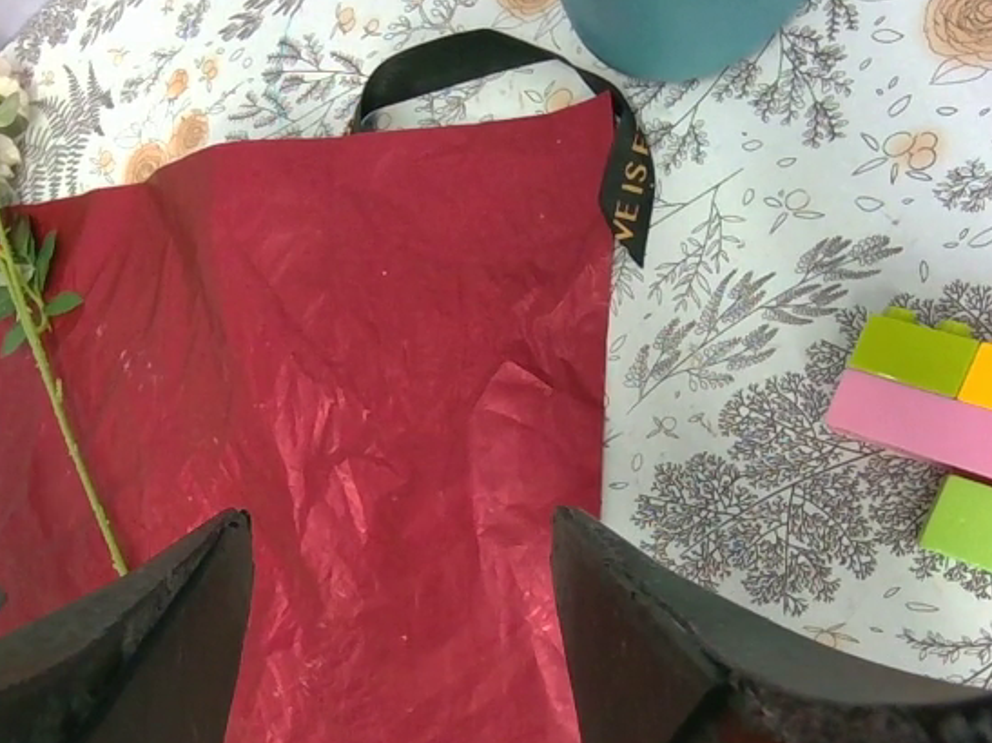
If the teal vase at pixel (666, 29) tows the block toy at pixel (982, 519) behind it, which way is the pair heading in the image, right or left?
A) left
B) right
A)
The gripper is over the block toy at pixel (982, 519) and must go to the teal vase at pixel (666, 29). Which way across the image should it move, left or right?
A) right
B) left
B)
